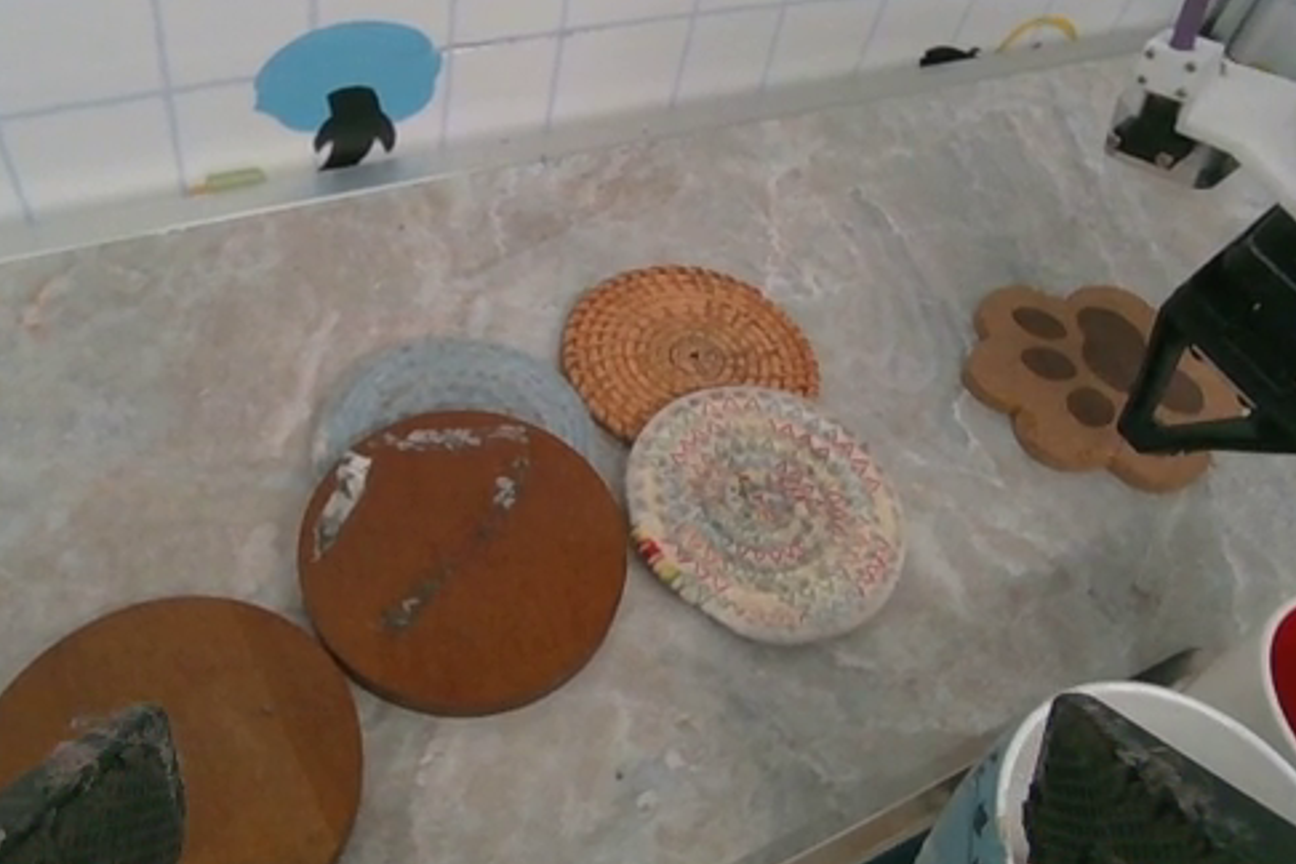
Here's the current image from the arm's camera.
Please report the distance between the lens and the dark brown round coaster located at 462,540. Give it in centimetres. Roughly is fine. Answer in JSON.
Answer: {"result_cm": 35}
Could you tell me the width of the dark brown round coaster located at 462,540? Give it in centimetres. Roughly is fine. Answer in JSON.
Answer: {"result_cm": 11}
